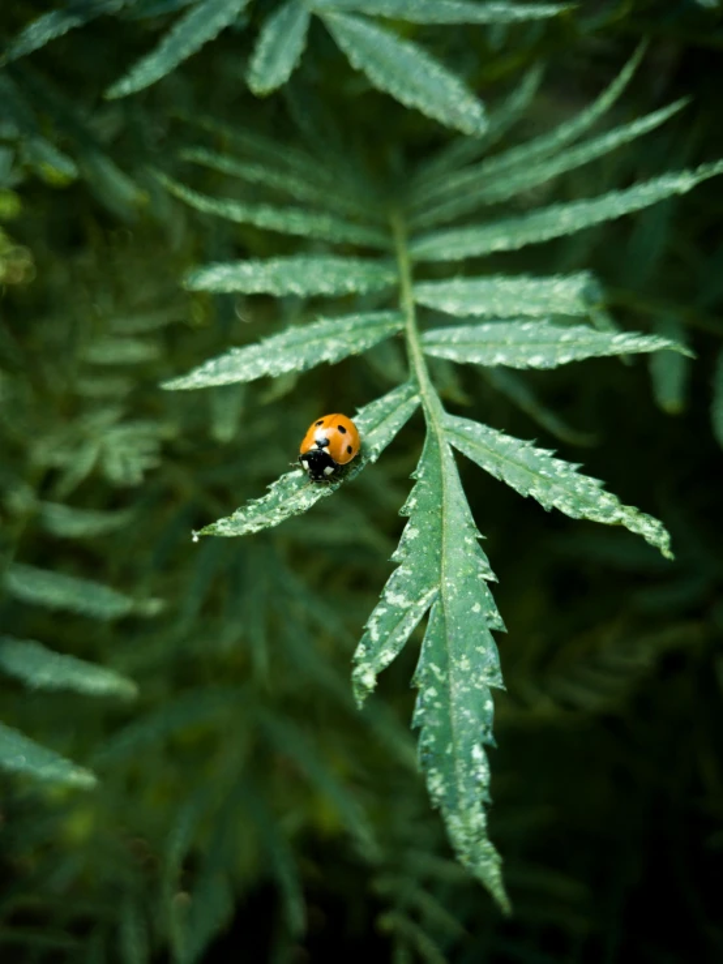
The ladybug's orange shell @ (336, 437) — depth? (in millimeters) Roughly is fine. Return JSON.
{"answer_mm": 134}

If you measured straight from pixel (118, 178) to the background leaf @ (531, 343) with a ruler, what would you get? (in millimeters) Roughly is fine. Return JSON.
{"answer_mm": 65}

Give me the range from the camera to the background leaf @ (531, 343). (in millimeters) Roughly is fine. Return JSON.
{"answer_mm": 135}

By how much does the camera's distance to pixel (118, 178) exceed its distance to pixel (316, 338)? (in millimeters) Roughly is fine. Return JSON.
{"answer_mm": 35}

